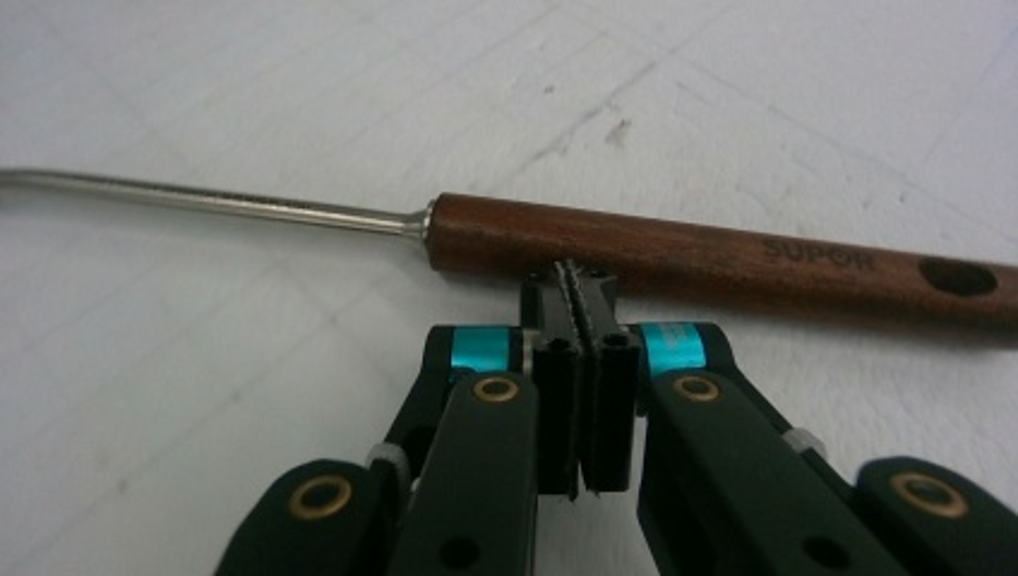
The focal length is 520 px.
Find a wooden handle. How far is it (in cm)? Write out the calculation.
Position in the image: (822, 282)
Edge pixels: (719, 304), (729, 231)
Apparent size = √((729 - 719)² + (304 - 231)²) = 74 px
Physical size ≈ 1.6 cm
Distance from the camera = focal length · physical size / apparent size = 520 · 1.6 / 74 = 11.2 cm
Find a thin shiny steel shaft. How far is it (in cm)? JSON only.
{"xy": [150, 193], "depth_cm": 12.7}
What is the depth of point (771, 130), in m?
0.142
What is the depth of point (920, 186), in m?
0.131
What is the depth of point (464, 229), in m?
0.100
